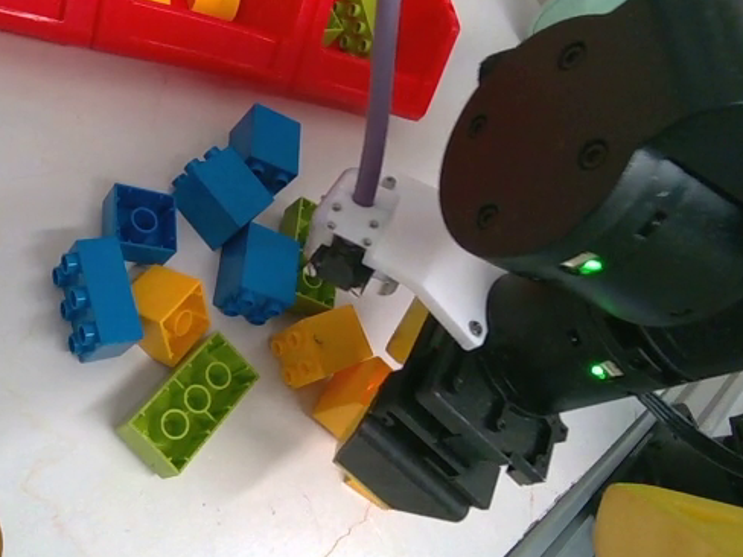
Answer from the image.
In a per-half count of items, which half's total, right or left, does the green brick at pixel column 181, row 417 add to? Left
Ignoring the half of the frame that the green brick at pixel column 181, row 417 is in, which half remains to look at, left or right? Right
